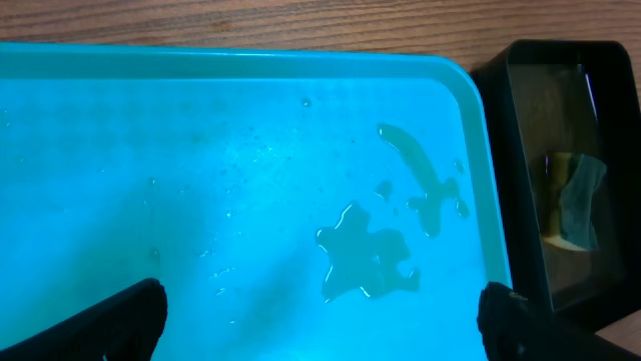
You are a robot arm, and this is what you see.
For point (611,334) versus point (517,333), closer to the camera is point (517,333).
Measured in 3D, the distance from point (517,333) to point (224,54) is 0.219 metres.
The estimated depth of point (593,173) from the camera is 0.321 metres.
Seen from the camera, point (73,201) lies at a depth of 0.192 metres.
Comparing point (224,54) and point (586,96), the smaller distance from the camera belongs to point (224,54).
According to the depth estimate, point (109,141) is 0.202 metres from the camera.
